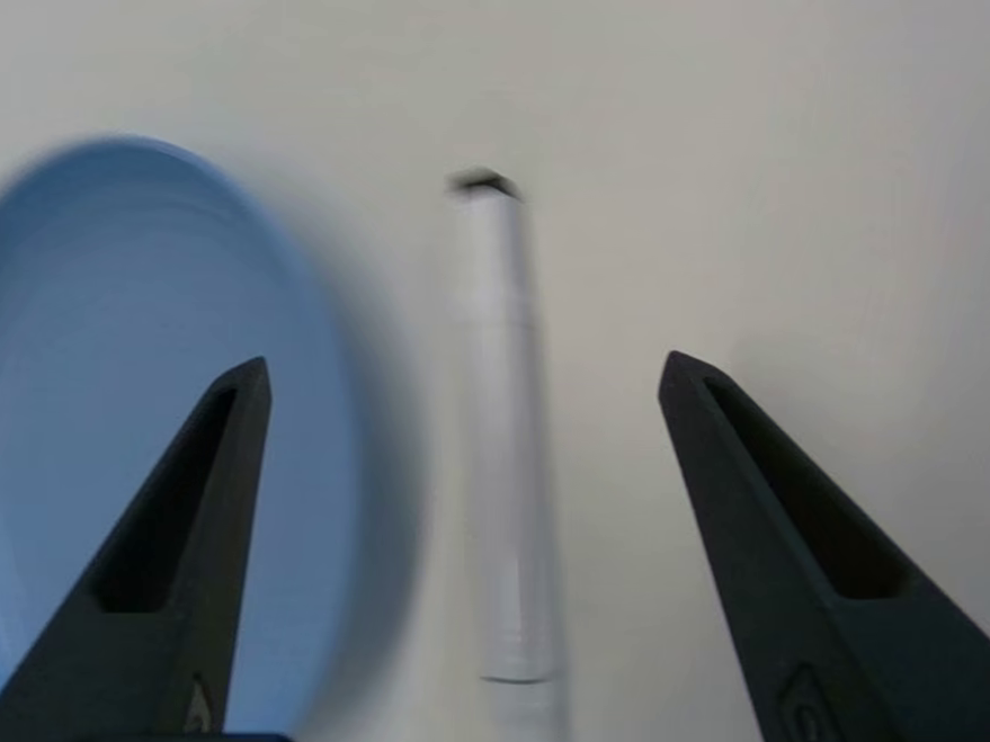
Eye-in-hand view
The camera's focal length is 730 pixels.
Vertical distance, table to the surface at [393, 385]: 0.0 centimetres
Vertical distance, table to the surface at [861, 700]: 8.8 centimetres
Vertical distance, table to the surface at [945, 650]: 8.4 centimetres
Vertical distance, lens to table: 17.3 centimetres
